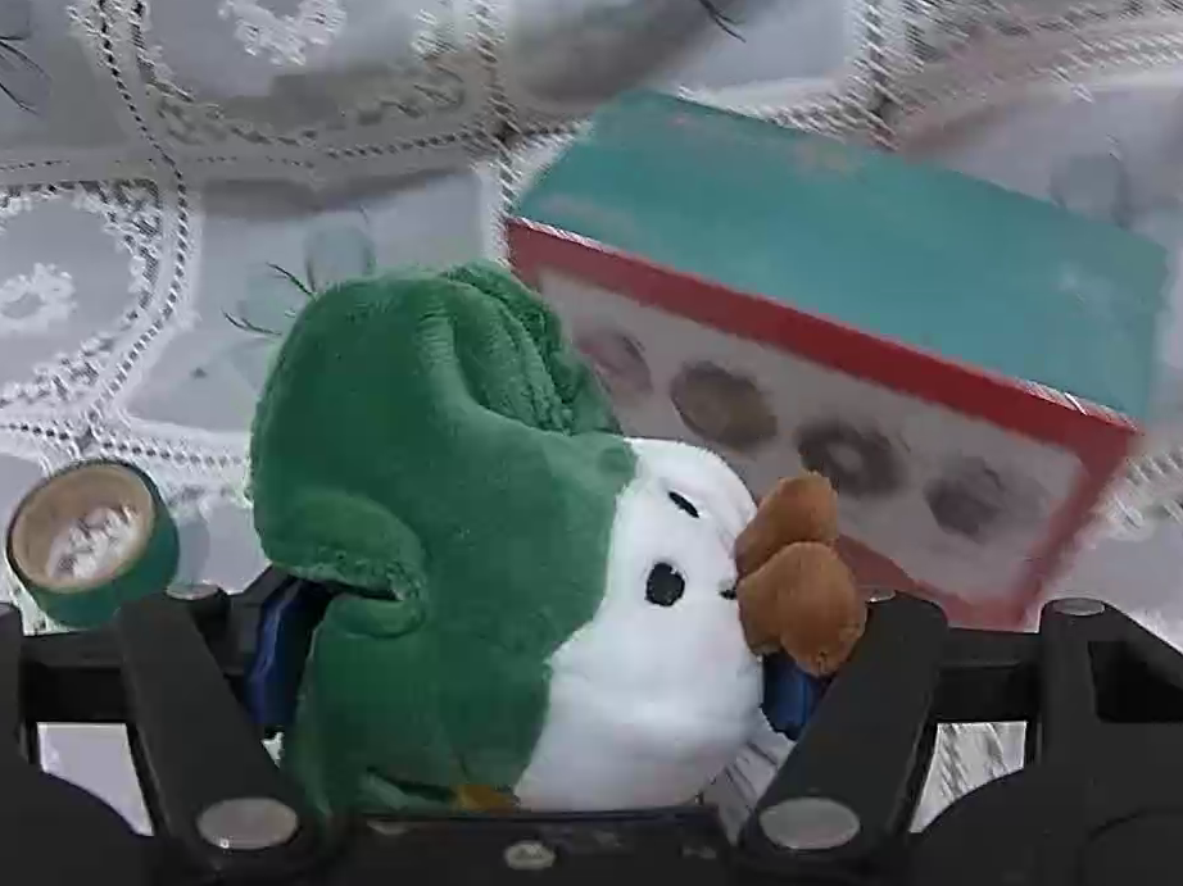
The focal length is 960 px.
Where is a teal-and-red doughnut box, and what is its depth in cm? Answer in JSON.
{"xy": [928, 336], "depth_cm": 17.0}
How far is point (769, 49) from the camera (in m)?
0.26
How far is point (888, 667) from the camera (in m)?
0.08
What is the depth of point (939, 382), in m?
0.17
